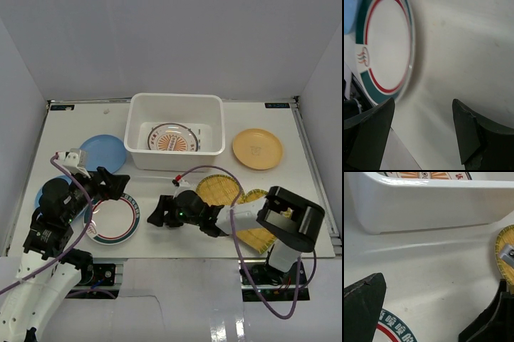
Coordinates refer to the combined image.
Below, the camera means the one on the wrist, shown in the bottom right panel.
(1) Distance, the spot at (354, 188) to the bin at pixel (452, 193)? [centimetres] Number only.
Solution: 13.8
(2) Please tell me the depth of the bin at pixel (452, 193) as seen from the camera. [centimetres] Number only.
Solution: 31.9
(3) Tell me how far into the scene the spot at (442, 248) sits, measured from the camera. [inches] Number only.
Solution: 18.1
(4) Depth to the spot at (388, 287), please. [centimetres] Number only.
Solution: 39.6
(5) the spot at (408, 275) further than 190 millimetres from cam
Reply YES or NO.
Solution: YES.
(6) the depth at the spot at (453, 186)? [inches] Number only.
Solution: 11.8
